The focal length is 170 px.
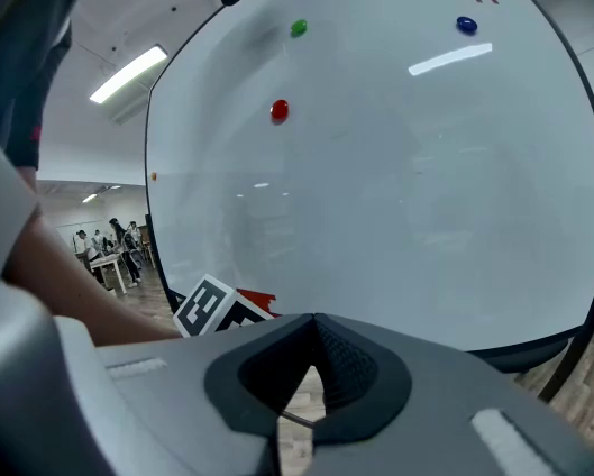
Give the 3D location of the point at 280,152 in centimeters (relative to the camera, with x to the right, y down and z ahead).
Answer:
(-2.7, -12.8, 23.5)

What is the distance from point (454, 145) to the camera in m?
0.120

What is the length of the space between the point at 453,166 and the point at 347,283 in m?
0.198

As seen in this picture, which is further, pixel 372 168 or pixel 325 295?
pixel 325 295

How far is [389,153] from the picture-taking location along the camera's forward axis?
0.161m

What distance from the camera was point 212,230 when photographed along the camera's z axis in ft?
1.216

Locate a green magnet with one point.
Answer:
[300,28]

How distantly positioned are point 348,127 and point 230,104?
9.52 inches

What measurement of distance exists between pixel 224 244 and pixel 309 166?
251mm

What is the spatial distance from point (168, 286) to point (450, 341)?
913 millimetres

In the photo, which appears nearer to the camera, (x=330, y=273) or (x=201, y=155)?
(x=330, y=273)

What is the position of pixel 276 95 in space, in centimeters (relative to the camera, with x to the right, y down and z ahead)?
(-3.6, -21.6, 21.2)

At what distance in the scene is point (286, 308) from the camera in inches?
11.98

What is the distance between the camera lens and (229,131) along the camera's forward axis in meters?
0.280

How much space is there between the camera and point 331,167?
0.201 metres

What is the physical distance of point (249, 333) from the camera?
77 millimetres

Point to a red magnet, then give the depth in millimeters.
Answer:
(281,109), 215 millimeters

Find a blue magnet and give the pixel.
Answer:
[467,26]

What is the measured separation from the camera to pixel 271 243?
288 millimetres

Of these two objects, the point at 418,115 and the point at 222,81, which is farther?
the point at 222,81
